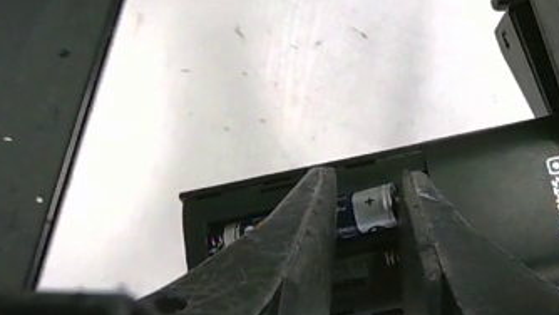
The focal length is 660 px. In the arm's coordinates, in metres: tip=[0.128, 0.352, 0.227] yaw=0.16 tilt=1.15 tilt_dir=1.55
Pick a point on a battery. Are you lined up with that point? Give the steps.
Battery: pixel (379, 205)
Going straight down, the gripper lands at: (365, 188)
Gap right in the image ≈ 0.001 m
Gap up in the image ≈ -0.004 m
Image right, in the arm's axes = (cos(yaw), sin(yaw)) = (cos(0.16), sin(0.16)) = (0.987, 0.159)
Image up, in the arm's axes = (-sin(yaw), cos(yaw)) = (-0.159, 0.987)
Move = gap right × image right + gap up × image up = 0.001 × (0.987, 0.159) + (-0.004) × (-0.159, 0.987) = (0.002, -0.004) m
Target = tip + move = (0.128, 0.352) + (0.002, -0.004) = (0.130, 0.348) m
Distance to move = √(0.002² + (-0.004)²) = 0.004 m
Lined up (within 0.02 m)? 0.004 < 0.02, so yes
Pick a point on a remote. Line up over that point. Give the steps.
Remote: pixel (499, 203)
Going straight down, the gripper lands at: (365, 188)
Gap right in the image ≈ 0.025 m
Gap up in the image ≈ -0.004 m
Image right, in the arm's axes = (cos(yaw), sin(yaw)) = (cos(0.16), sin(0.16)) = (0.987, 0.159)
Image up, in the arm's axes = (-sin(yaw), cos(yaw)) = (-0.159, 0.987)
Move = gap right × image right + gap up × image up = 0.025 × (0.987, 0.159) + (-0.004) × (-0.159, 0.987) = (0.025, 0.000) m
Target = tip + move = (0.128, 0.352) + (0.025, 0.000) = (0.153, 0.352) m
Distance to move = √(0.025² + 0.000²) = 0.025 m
Lined up before the move (within 0.02 m)? 0.025 ≥ 0.02, so no
